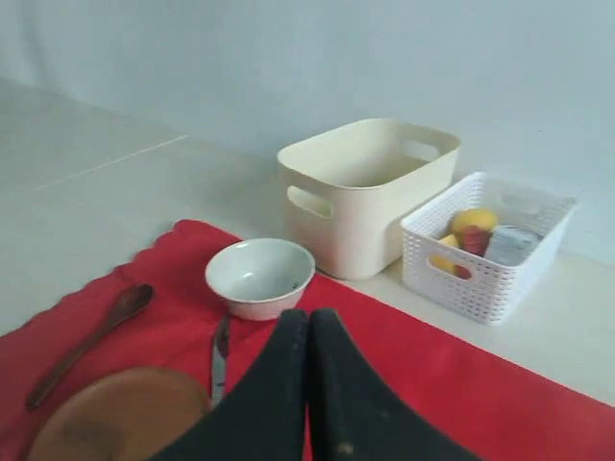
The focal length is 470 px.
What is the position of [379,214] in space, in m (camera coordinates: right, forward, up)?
(0.089, 0.572, -0.003)

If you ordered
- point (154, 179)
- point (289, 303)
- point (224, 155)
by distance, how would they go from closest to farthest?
1. point (289, 303)
2. point (154, 179)
3. point (224, 155)

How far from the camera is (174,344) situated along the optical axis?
20.74 inches

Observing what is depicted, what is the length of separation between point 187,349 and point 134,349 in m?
0.057

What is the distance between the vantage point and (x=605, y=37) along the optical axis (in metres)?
0.541

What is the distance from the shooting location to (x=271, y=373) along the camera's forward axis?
0.279ft

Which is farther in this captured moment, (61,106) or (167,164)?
(61,106)

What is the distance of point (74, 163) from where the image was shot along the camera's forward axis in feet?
3.300

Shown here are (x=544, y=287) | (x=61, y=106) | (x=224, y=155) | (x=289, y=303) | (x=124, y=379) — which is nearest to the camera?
(x=124, y=379)

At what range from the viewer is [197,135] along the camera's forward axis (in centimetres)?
113.0

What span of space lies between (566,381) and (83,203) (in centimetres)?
77.3

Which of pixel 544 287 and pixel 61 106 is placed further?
pixel 61 106

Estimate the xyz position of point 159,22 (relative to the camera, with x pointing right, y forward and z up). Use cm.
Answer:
(-32.1, 104.8, 41.6)

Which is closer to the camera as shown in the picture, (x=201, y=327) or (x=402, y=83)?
(x=201, y=327)

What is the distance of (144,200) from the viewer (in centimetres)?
85.1

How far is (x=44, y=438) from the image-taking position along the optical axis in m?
0.410

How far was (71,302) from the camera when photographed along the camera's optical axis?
1.949 feet

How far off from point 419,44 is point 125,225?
0.535 m

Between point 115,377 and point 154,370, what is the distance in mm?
36

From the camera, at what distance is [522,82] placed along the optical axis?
24.29 inches

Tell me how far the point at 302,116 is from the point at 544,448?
65.8cm

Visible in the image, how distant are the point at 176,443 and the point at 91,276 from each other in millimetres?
654

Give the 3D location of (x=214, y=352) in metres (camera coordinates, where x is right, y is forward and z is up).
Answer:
(-0.097, 0.512, -0.152)
